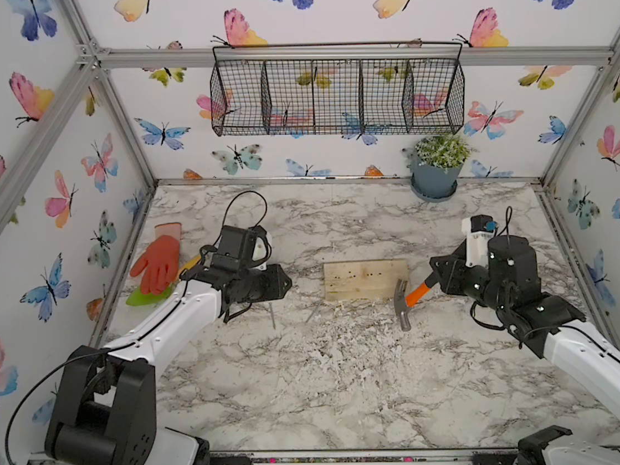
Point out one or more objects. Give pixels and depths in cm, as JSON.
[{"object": "potted green plant", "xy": [440, 159], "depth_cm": 109.1}]
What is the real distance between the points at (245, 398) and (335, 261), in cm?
38.3
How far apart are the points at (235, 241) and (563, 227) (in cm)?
95.6
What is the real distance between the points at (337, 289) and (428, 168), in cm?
40.7
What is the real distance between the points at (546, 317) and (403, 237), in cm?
54.9
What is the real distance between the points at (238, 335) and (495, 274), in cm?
57.1
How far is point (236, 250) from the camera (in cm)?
69.1
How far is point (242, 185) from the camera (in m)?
1.231
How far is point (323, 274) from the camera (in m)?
0.994
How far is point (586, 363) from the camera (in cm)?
51.4
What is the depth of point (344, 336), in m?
0.931
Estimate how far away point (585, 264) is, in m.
1.104
